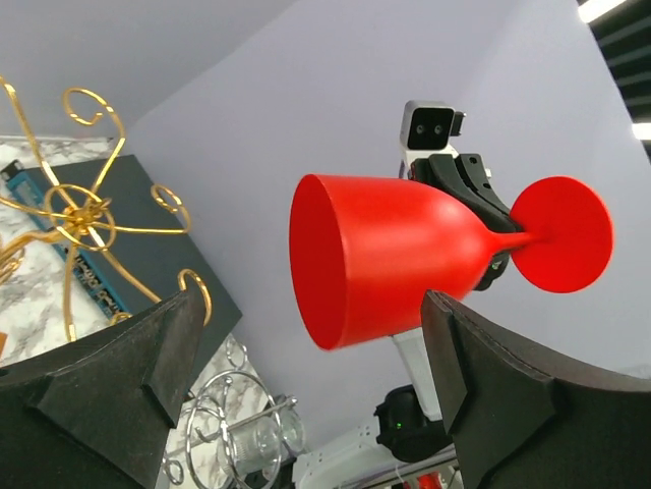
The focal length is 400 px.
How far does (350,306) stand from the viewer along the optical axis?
17.7 centimetres

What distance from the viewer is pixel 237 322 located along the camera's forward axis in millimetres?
929

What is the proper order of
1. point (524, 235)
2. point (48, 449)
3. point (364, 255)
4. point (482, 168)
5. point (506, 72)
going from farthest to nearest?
point (506, 72) > point (482, 168) > point (524, 235) > point (364, 255) > point (48, 449)

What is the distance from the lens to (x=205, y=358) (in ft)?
2.556

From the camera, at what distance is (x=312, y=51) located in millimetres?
807

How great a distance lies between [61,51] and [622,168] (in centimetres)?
95.6

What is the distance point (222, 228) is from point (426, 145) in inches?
26.01

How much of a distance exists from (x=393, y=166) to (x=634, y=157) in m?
0.440

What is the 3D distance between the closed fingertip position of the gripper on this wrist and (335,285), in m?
0.038

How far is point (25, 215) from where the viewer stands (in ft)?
2.056

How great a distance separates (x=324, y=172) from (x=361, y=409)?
1.917ft

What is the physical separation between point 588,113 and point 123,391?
0.864 metres

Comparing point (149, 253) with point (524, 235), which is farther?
point (149, 253)

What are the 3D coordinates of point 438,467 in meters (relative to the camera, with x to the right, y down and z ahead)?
(0.272, 0.537, 0.977)

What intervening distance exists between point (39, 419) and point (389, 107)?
0.817 meters

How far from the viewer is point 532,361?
82 millimetres

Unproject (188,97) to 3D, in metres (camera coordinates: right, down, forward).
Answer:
(-0.313, -0.338, 0.883)

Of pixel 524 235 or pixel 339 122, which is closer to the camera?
pixel 524 235

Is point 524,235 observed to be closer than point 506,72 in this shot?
Yes

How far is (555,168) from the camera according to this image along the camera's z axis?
0.759m

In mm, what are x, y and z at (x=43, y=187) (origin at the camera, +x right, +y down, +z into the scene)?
(-454, -98, 626)

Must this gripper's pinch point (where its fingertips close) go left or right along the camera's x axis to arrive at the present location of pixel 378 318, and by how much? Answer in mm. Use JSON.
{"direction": "right", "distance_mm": 30}

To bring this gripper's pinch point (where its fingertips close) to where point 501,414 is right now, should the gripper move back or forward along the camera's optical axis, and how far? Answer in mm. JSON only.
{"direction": "back", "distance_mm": 66}

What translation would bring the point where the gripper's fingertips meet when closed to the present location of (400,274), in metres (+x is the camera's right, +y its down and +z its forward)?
(0.040, -0.007, 0.036)

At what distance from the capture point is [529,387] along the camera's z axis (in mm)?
71

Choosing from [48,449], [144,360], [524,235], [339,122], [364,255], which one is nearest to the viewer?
[48,449]

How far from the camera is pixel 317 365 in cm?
98.3
